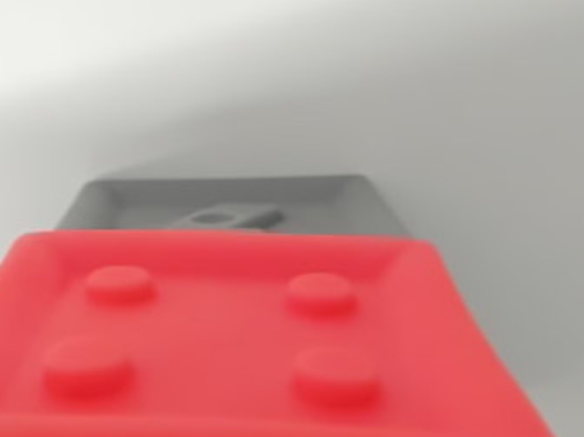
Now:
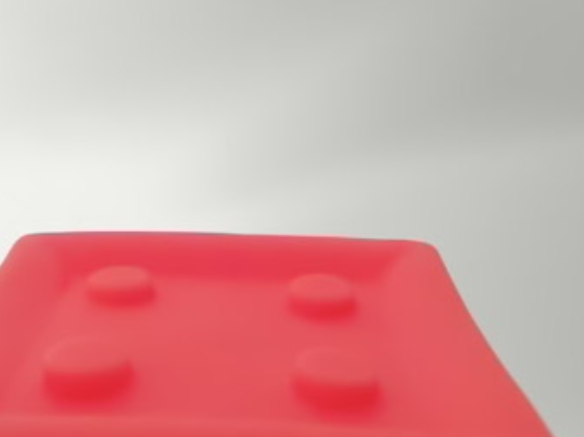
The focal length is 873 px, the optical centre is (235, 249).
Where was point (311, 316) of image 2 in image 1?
moved
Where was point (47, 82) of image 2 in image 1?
out of view
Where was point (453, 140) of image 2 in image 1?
out of view
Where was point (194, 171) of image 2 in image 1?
out of view
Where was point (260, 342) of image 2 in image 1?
moved
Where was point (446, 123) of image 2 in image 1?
out of view
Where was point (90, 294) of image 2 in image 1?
moved
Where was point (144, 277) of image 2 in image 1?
moved
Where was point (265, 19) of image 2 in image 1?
out of view
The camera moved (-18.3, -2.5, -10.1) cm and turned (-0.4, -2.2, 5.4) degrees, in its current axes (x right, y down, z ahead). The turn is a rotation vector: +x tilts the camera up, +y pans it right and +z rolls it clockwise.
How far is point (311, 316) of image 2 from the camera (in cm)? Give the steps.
Match in image 1: it moved, so can't triangulate
Depth by eye ≈ 8.9 cm
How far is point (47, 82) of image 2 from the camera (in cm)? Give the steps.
Match in image 1: out of view, so can't triangulate
Depth by eye ≈ 24.8 cm
